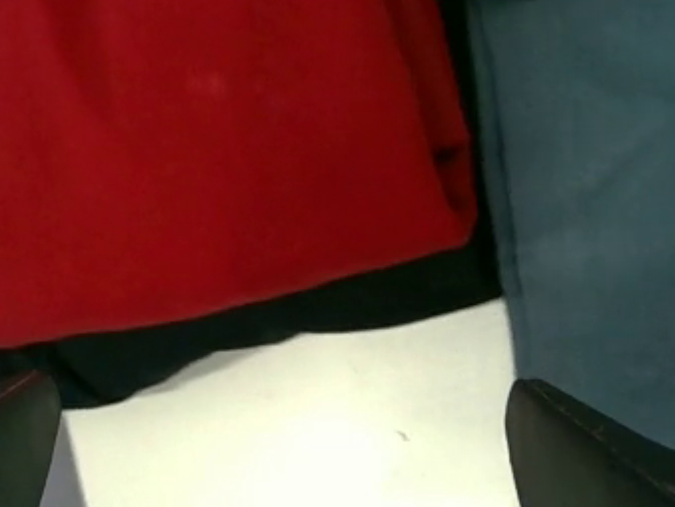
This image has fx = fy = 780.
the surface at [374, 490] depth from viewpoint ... 284 mm
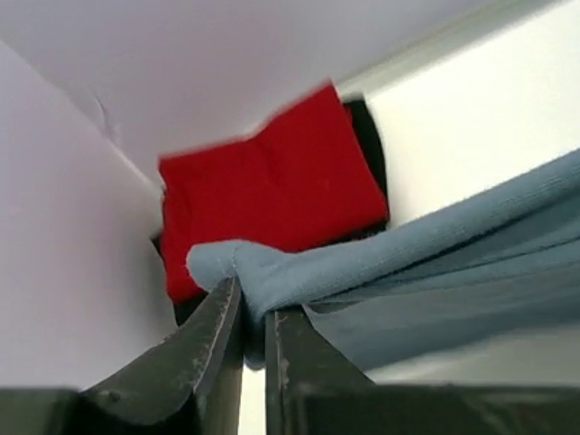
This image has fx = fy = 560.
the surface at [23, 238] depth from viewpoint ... 553 mm
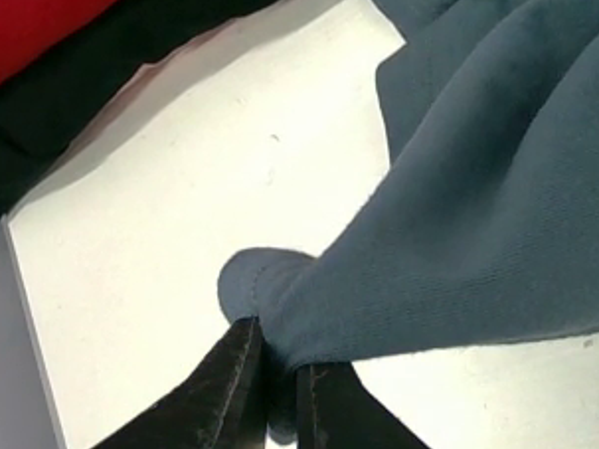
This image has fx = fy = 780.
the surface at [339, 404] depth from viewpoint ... 100 mm
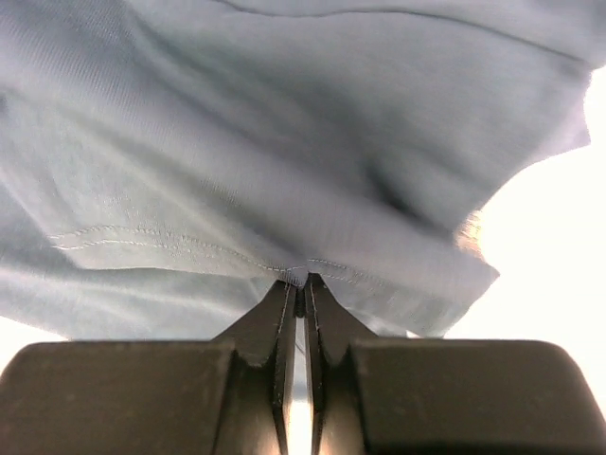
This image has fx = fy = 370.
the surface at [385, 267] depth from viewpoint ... 151 mm
